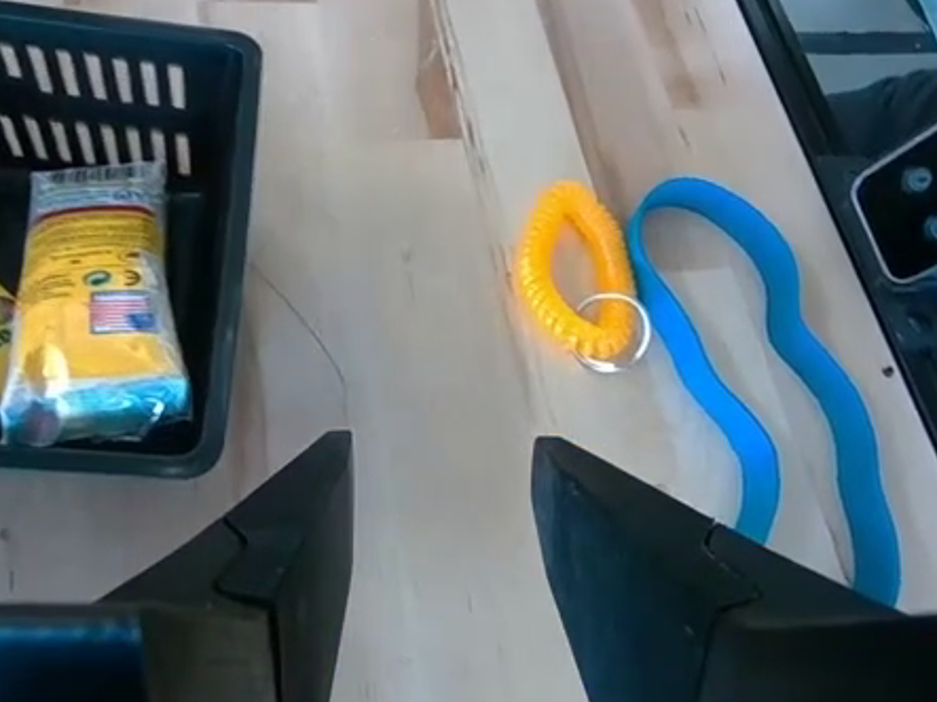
Operator: Which sits closer to the frame's left border: the blue strip or the yellow packet located at (96, 385)?
Robot: the yellow packet
Operator: Sorting items by how far they are from the camera, closest first, does the blue strip come after the yellow packet located at (96, 385)?
Robot: yes
Operator: Would the blue strip need a longer hook than the yellow packet located at (96, 385) to pull it in to the camera?
Robot: yes
Operator: To push the yellow packet located at (96, 385) away from the blue strip, should I put my hand on the left or right side of the yellow packet located at (96, 385), as seen from the camera?
Robot: right
Operator: Which direction, right or left, would a camera pan that heads toward the black basket located at (49, 87)?
Robot: left
